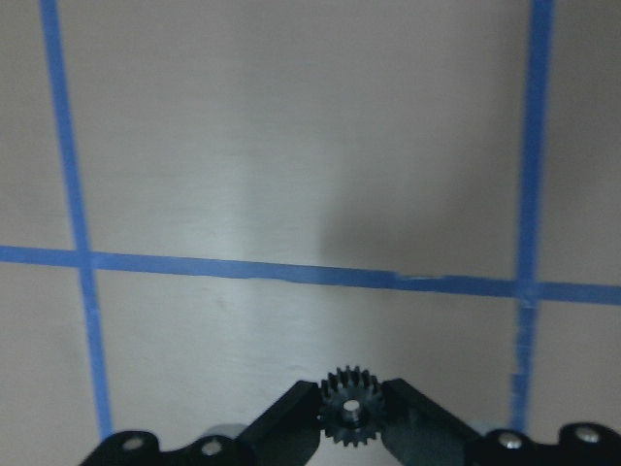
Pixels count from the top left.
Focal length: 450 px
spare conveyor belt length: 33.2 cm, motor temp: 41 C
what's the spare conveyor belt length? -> 33.2 cm
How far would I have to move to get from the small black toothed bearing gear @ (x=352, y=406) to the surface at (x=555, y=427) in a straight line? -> The distance separating the small black toothed bearing gear @ (x=352, y=406) and the surface at (x=555, y=427) is roughly 17.1 centimetres.
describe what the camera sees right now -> A pale grey surface is marked with strips of tape that cross to form a grid. At the bottom edge, a dark gripper's two fingers meet around a small toothed gear. The rest of the surface is mostly clear, with soft shadows across it.
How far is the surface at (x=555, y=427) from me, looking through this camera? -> The depth of the surface at (x=555, y=427) is 24.1 centimetres.
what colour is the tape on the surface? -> The tape is blue.
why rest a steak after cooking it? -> Resting lets the juices settle back through the meat so fewer run out when you cut it.
